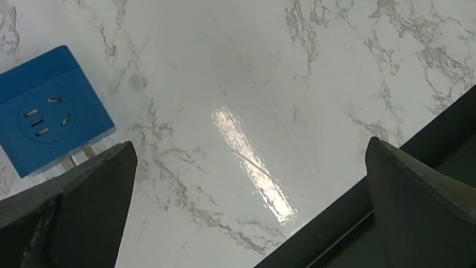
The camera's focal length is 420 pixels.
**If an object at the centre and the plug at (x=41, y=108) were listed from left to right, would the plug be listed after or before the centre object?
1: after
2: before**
2

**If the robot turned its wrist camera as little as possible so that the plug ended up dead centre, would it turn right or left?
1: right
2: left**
2

